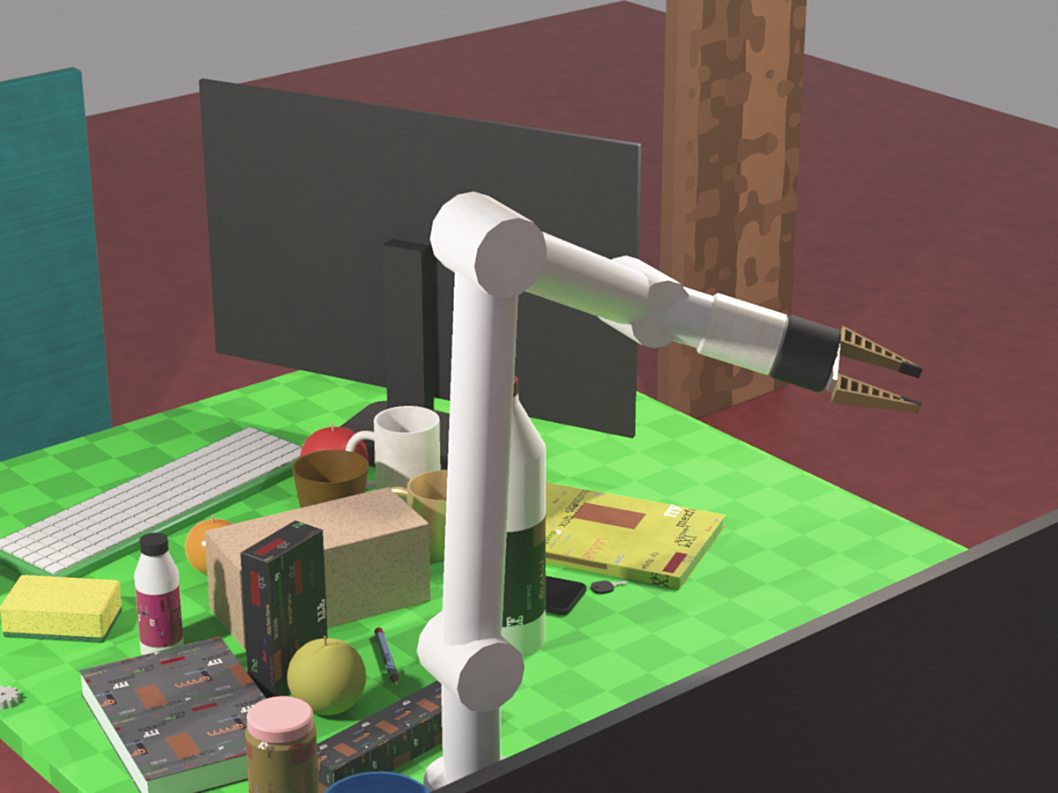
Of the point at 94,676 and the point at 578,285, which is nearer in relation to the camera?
the point at 578,285

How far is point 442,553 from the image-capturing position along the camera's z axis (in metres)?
2.664

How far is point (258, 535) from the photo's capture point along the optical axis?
8.243 ft

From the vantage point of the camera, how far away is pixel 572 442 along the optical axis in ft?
9.701

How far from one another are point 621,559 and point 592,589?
0.059 meters

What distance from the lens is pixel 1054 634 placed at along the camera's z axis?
2.571 m

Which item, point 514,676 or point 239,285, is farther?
point 239,285

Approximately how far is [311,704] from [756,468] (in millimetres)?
786

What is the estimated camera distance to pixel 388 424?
278.4 centimetres

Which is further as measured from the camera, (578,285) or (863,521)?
(863,521)

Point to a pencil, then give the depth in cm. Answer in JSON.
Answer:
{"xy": [386, 655], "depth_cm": 245.2}

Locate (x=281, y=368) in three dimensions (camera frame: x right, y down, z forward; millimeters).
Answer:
(-596, -67, 5507)

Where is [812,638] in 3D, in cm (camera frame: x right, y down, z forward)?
(28.3, 24.2, 228.5)

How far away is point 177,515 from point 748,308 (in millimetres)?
810

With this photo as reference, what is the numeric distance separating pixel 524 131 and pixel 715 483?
0.505m

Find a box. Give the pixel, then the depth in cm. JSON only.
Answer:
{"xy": [383, 737], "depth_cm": 225.3}

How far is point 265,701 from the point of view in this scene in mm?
2125

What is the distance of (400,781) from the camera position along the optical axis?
2.184 meters

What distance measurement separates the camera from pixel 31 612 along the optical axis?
2.489 m
